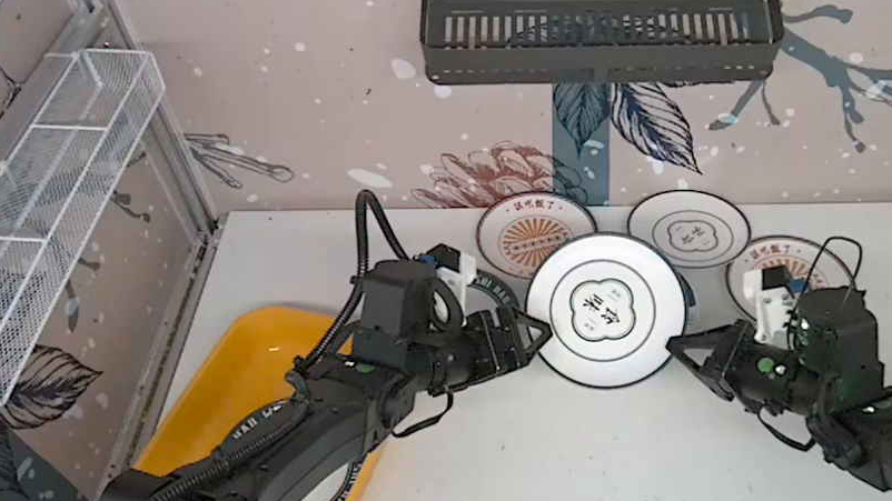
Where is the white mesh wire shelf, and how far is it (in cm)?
(76, 127), 89.3 cm
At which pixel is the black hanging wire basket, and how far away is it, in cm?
(534, 30), 106.8 cm
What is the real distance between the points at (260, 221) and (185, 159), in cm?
13.7
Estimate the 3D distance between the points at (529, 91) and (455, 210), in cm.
23.8
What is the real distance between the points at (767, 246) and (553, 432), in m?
0.433
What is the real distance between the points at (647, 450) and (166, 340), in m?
0.696
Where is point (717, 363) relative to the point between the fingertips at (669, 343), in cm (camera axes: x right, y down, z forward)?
3.2, 1.2, -10.2
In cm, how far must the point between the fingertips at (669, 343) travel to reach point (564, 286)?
13.3
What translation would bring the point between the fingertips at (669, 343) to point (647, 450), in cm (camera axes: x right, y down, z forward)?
-1.0, 13.7, 10.5
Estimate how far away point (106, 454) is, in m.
1.020
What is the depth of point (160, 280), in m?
1.178
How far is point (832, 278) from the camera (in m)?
1.146
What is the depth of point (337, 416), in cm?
61.0
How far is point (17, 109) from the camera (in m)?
0.838
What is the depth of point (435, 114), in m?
1.137
